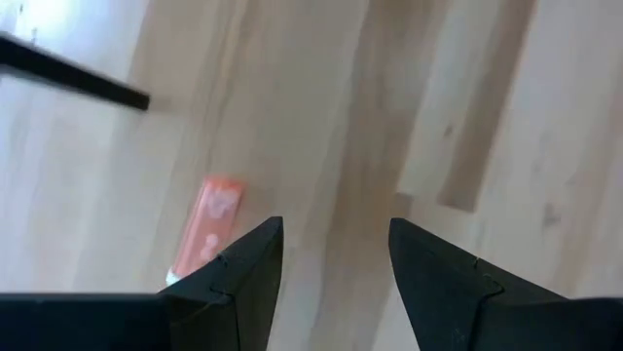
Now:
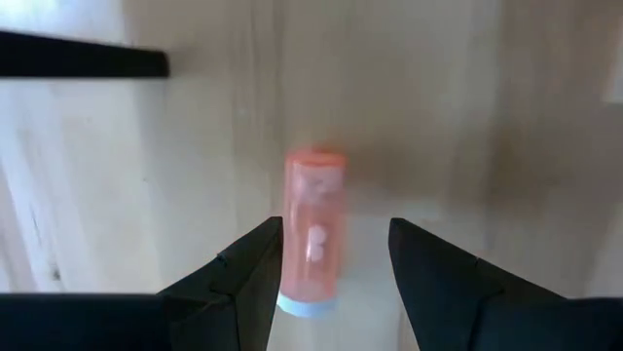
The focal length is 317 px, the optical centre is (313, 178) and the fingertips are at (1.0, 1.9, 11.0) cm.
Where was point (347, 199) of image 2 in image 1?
[239, 217]
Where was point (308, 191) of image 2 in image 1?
[213, 206]
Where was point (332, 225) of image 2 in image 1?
[222, 236]
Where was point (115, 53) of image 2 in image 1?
[113, 86]
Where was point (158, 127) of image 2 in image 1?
[125, 143]
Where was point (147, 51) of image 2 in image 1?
[137, 92]
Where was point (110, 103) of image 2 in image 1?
[96, 120]
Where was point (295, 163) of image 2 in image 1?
[210, 183]
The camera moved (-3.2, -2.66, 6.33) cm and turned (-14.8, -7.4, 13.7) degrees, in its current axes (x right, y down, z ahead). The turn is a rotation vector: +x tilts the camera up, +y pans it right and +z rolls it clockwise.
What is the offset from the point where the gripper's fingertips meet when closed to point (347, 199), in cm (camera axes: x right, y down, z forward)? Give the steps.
Same point in image 1: (239, 217)
Lens distortion: small
With the camera's turn undone = (239, 217) rotated by (14.8, 7.4, -13.7) degrees = (283, 147)
Disparity in x = 283 - 347 = -64 px
Pixels from centre = 283 - 313 = -30 px
Depth = (focal length * move right - pixels from centre * move ahead) / disparity = (317 * (-3.2) - (-30) * 6.33) / (-64) = (-1014.4 - (-189.9)) / (-64) = -824.5 / (-64) = 12.9 cm
Right of the camera = (x - centre x) * depth / focal length = (347 - 313) * 12.9 / 317 = 1.4 cm
Down from the camera = (y - centre y) * depth / focal length = (199 - 178) * 12.9 / 317 = 0.9 cm
From the fingertips = (right, down, depth) - fingertips = (1.4, 0.9, 12.9) - (1.0, 1.9, 11.0) = (0.4, -1.0, 1.9) cm
Between the fingers? no
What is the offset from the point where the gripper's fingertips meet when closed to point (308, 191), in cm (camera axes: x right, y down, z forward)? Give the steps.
Same point in image 1: (213, 206)
Lens distortion: small
With the camera's turn undone = (213, 206) rotated by (14.8, 7.4, -13.7) degrees = (256, 142)
Disparity in x = 256 - 308 = -52 px
Pixels from centre = 256 - 313 = -57 px
Depth = (focal length * move right - pixels from centre * move ahead) / disparity = (317 * (-3.2) - (-57) * 6.33) / (-52) = (-1014.4 - (-360.81)) / (-52) = -653.59 / (-52) = 12.6 cm
Right of the camera = (x - centre x) * depth / focal length = (308 - 313) * 12.6 / 317 = -0.2 cm
Down from the camera = (y - centre y) * depth / focal length = (191 - 178) * 12.6 / 317 = 0.5 cm
From the fingertips = (right, down, depth) - fingertips = (-0.2, 0.5, 12.6) - (1.0, 1.9, 11.0) = (-1.2, -1.4, 1.6) cm
Between the fingers? no
